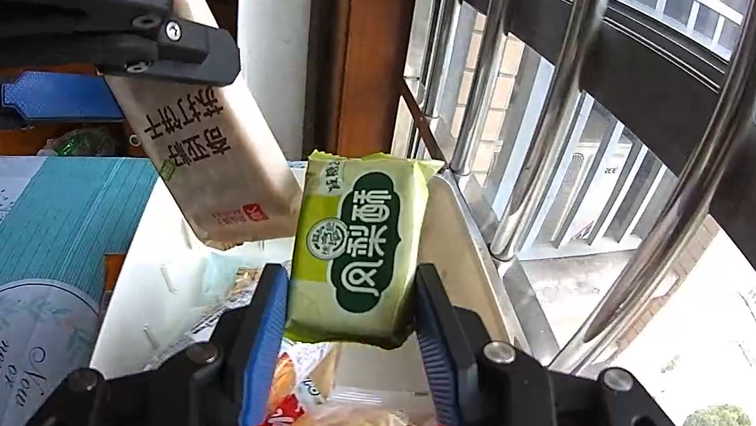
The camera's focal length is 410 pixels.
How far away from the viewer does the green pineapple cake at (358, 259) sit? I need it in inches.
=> approximately 4.5in
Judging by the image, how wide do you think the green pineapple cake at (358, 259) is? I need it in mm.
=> approximately 37mm
